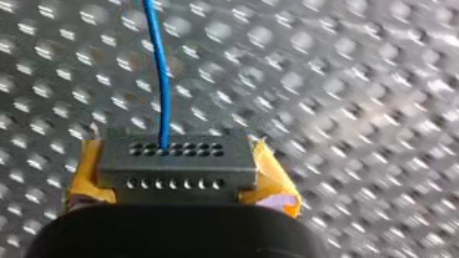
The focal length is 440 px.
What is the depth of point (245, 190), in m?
0.114
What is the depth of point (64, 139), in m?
0.228
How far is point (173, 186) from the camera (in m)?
0.114
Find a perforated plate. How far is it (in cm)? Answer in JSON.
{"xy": [319, 8], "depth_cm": 20.3}
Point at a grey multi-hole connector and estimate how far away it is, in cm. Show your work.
Location: (197, 173)
Opposite edges: (99, 165), (254, 165)
Span in the image = 254 - 99 = 155 px
True span ≈ 4.0 cm
Depth = focal length × true span / span in the image = 440 × 4.0 / 155 = 11.4 cm
